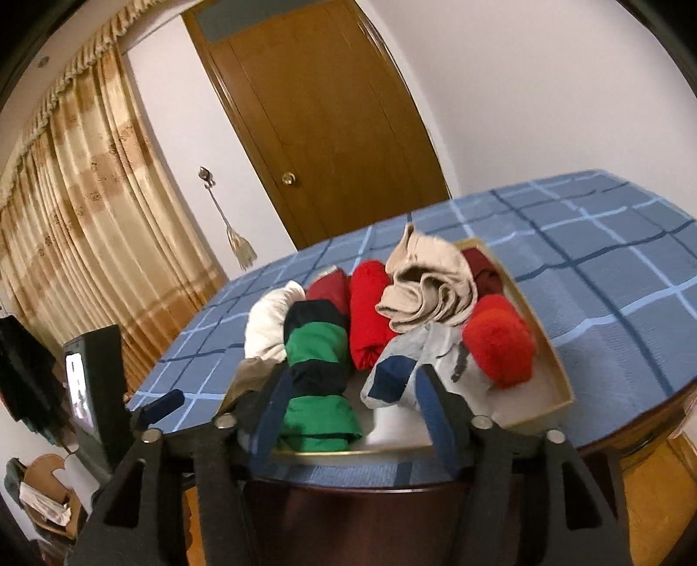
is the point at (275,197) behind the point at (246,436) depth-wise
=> Yep
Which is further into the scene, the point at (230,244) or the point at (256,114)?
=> The point at (230,244) is further.
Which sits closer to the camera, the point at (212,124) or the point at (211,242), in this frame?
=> The point at (212,124) is nearer.
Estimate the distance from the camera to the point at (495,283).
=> It's about 22.0 cm away.
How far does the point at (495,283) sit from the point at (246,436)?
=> About 22.9 cm.
